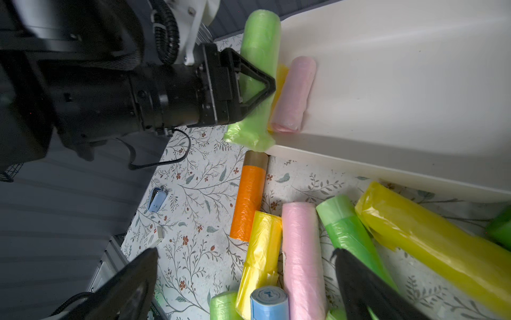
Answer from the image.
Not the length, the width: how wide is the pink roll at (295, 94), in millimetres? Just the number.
48

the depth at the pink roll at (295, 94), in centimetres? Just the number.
31.7

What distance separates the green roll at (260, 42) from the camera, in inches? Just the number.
8.3

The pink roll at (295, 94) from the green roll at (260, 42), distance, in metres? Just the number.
0.128

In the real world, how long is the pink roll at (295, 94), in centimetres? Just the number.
14.3

